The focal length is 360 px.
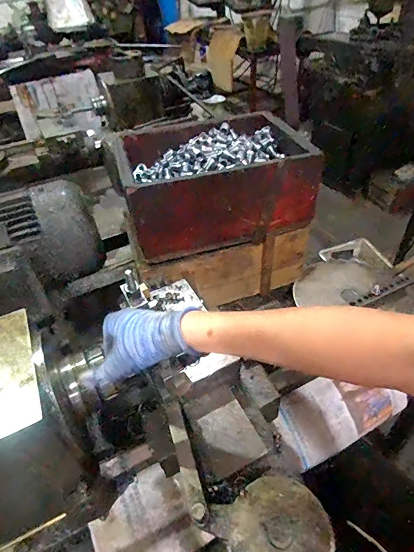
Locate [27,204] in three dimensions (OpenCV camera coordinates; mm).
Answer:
(-319, -126, 634)

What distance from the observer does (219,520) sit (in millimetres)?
367

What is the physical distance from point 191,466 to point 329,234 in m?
0.715

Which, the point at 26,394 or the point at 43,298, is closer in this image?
the point at 26,394

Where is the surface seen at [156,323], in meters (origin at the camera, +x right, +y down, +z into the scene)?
(-0.052, 0.049, 0.366)

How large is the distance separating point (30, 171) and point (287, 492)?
1.183 meters

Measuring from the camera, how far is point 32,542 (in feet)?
1.629

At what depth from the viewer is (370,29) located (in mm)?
2230

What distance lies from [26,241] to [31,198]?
89mm

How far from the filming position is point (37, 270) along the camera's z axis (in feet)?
2.022

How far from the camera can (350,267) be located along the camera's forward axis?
0.659m

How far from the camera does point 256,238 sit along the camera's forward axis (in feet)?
2.314

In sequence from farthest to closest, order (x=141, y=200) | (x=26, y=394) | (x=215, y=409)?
1. (x=141, y=200)
2. (x=215, y=409)
3. (x=26, y=394)

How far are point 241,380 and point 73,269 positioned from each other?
36.8 centimetres

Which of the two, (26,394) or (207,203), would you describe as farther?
(207,203)

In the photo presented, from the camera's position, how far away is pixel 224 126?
0.754 metres

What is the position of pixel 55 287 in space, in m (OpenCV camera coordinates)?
(-0.271, 0.020, 0.640)

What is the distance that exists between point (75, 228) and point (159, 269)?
0.553ft

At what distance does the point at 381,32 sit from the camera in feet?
6.631

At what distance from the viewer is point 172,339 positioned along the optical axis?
0.353 meters

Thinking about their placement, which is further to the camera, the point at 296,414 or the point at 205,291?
the point at 205,291

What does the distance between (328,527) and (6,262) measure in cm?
55.8

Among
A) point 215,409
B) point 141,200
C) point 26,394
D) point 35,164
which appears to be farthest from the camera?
point 35,164
